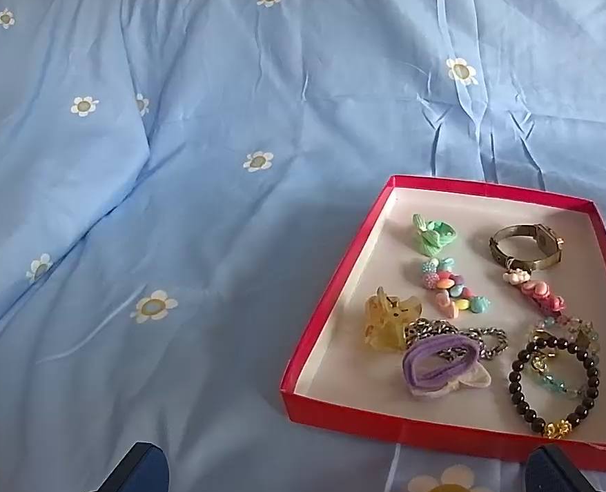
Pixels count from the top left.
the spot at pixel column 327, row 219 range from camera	46 cm
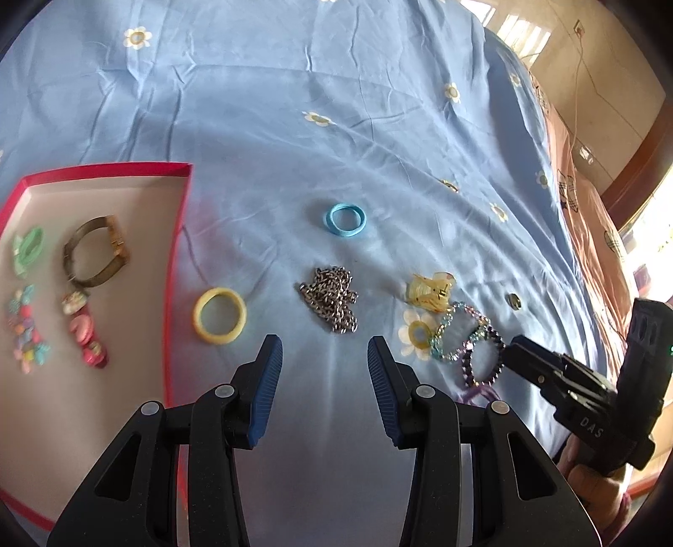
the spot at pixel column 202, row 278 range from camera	17 cm
